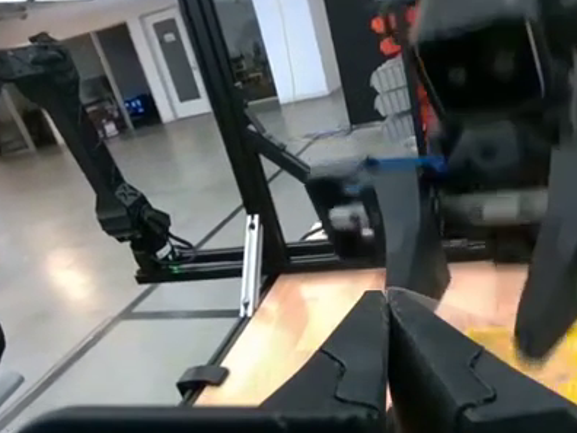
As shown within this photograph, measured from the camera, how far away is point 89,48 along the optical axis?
5.18 metres

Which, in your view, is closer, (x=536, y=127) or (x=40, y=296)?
(x=536, y=127)

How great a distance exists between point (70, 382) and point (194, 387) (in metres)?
1.98

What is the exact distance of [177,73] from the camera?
5160 mm

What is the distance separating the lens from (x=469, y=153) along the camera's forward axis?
0.639 feet

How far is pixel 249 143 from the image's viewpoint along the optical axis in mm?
670

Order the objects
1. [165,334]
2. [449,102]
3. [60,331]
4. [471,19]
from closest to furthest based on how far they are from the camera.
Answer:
[471,19]
[449,102]
[165,334]
[60,331]

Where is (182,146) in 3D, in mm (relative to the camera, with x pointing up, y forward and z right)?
(761, 5320, -1135)

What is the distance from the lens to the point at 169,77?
520.4 centimetres

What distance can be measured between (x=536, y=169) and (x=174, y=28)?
5.33 m

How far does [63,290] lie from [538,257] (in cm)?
346.9

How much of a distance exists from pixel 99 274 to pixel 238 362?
118.12 inches

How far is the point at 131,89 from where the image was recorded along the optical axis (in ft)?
17.24

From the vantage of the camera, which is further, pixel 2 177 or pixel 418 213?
pixel 2 177

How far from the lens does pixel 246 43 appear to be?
5.46 metres

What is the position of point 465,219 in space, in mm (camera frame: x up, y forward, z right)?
(-1, 199, 77)

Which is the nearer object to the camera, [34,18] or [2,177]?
[34,18]

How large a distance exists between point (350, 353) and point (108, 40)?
18.714 feet

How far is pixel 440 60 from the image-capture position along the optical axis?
17.8 cm

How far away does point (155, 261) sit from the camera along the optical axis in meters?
0.84

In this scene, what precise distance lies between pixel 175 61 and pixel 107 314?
3221 millimetres

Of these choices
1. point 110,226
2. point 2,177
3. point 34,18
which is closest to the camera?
point 110,226

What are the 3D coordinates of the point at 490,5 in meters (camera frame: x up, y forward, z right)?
(0.075, 0.162, 0.072)
